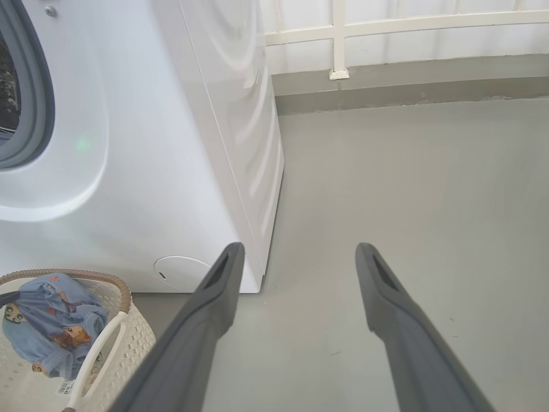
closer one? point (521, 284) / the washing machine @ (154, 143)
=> The washing machine @ (154, 143)
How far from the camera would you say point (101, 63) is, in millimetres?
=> 227 millimetres
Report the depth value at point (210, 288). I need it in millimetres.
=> 77 millimetres
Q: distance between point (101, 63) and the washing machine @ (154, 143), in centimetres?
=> 7.5 centimetres
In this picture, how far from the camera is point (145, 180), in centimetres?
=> 30.6 centimetres
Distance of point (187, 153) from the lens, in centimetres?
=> 27.2 centimetres
